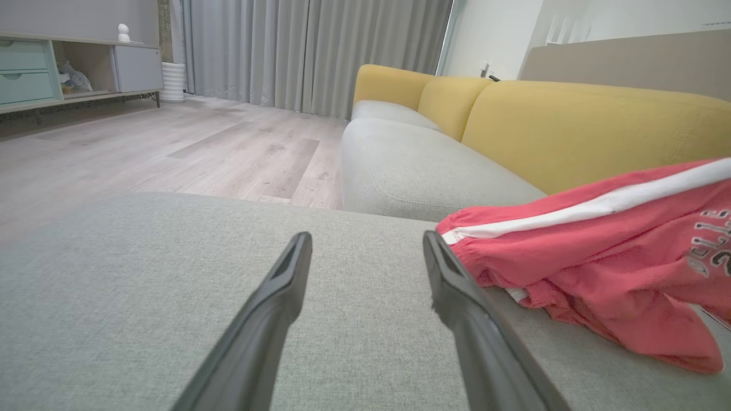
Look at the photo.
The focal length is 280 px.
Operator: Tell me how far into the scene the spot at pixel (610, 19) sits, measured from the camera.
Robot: 1.373 meters
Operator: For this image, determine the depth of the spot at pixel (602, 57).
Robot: 1.106 meters
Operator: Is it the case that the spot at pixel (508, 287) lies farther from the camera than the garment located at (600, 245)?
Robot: yes
